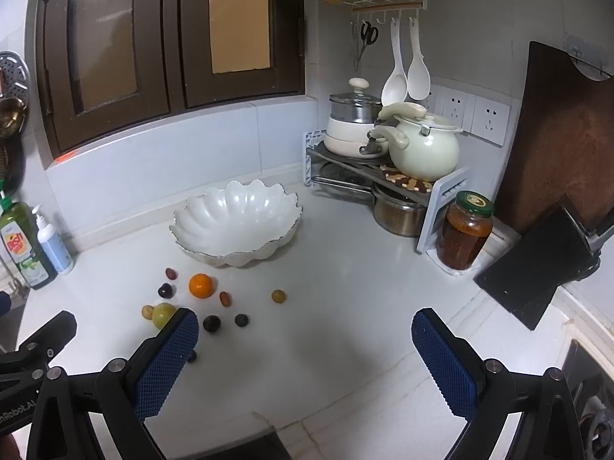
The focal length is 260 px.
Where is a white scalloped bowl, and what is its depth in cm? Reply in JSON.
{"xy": [238, 222], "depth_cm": 60.8}
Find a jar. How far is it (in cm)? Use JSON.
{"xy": [465, 231], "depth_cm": 41.6}
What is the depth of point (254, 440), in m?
0.241
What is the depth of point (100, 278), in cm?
45.1
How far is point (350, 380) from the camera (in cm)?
31.1
